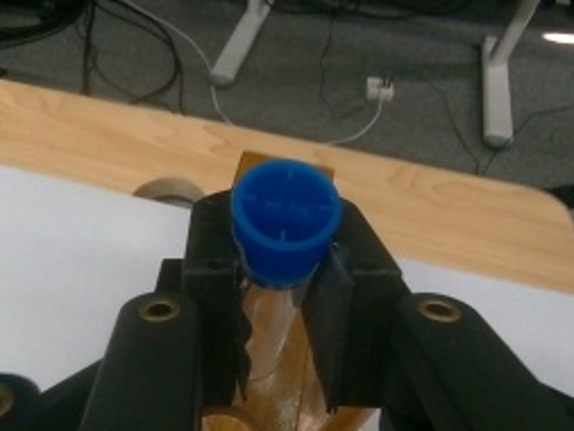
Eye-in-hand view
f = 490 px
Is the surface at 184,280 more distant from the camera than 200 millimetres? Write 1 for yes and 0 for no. 0
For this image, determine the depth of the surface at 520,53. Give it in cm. Approx. 165.7 centimetres.
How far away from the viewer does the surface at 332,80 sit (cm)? Approx. 144.5 centimetres.
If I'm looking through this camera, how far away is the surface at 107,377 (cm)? Approx. 5.5 centimetres.
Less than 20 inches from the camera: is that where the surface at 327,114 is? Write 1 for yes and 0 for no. 0
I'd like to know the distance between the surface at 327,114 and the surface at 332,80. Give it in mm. Approx. 155 millimetres.
